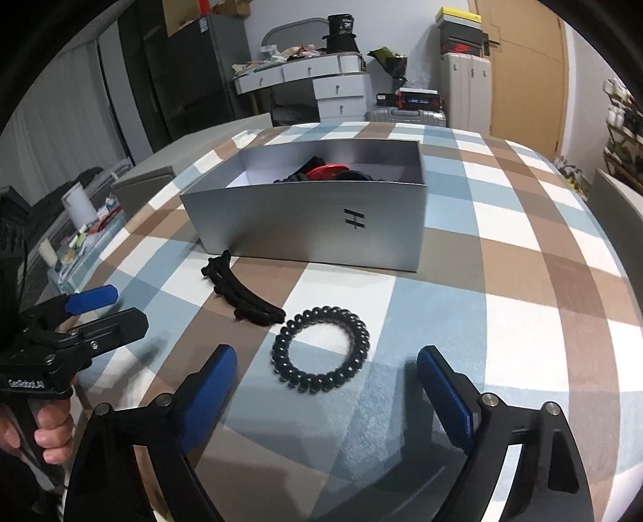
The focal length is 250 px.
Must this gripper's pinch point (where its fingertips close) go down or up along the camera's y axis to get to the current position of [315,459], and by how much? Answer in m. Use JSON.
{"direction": "down", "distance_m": 0.047}

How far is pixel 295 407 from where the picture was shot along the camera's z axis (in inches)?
4.39

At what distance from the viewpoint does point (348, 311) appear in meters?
0.140

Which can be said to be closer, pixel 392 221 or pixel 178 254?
pixel 392 221

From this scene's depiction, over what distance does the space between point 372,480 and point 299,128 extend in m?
0.634

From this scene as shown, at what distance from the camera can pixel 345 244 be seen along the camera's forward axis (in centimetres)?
16.0

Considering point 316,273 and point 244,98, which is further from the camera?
point 244,98

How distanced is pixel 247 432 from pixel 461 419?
0.099 metres

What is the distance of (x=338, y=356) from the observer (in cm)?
12.9

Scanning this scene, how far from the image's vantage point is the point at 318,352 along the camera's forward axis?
0.132 meters

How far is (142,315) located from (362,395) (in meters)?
0.129

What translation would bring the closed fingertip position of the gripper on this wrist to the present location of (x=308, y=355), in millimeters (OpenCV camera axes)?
(-12, 5, 2)

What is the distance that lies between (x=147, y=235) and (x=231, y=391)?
275 mm

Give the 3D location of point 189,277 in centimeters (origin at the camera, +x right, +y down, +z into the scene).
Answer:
(-12.1, -0.1, 19.2)

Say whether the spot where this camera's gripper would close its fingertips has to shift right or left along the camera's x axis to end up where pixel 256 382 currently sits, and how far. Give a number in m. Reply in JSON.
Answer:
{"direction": "left", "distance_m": 0.041}

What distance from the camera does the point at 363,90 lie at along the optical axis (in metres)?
1.247

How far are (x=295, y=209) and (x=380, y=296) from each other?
77 mm

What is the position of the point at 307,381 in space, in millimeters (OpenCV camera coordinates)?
(-10, 50, 115)

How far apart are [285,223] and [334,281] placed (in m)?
0.051

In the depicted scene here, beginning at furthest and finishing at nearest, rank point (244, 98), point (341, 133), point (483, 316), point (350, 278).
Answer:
1. point (244, 98)
2. point (341, 133)
3. point (350, 278)
4. point (483, 316)

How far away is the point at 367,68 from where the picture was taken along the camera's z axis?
1.366 metres

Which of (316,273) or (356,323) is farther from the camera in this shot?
(316,273)

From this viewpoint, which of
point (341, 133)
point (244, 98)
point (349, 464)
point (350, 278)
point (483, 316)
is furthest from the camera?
point (244, 98)

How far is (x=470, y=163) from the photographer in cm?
28.6

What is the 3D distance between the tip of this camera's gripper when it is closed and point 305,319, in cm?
2.3

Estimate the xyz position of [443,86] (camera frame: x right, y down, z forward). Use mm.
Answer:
(771, -1293, 1146)

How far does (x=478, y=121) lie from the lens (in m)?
1.102
